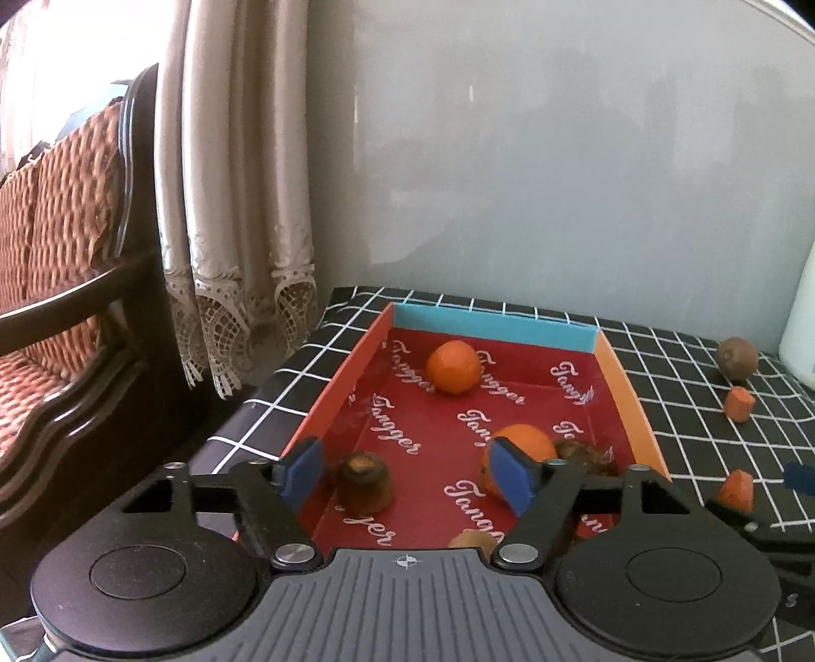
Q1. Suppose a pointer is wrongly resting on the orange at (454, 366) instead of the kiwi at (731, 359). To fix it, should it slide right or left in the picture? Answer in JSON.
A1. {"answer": "right"}

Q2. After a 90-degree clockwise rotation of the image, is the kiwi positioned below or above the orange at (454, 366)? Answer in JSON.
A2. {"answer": "below"}

